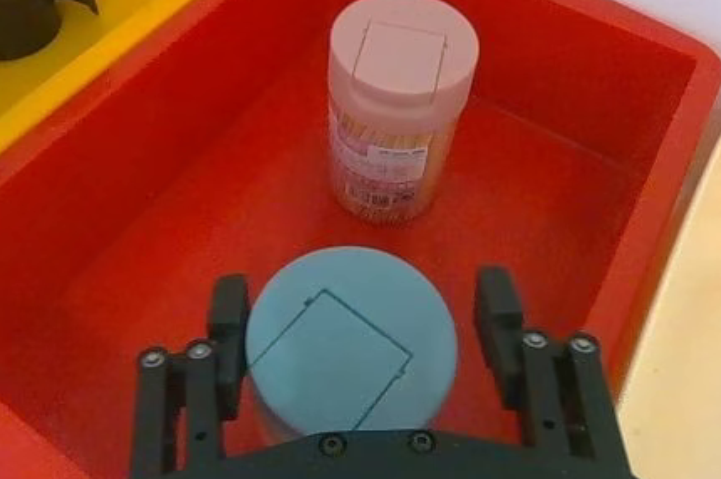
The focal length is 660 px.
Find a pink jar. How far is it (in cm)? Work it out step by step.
Position in the image: (401, 99)
Edges: (327, 107), (465, 107)
Size in the image = 465 - 327 = 138 px
True size ≈ 4.7 cm
Depth = focal length · true size / size in the image = 660 · 4.7 / 138 = 22.5 cm
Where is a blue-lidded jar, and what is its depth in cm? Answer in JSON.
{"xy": [342, 369], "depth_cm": 15.3}
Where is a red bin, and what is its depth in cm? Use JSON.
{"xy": [560, 41], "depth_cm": 26.4}
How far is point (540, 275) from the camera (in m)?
0.254
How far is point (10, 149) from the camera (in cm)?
19.9
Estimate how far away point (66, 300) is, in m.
0.241
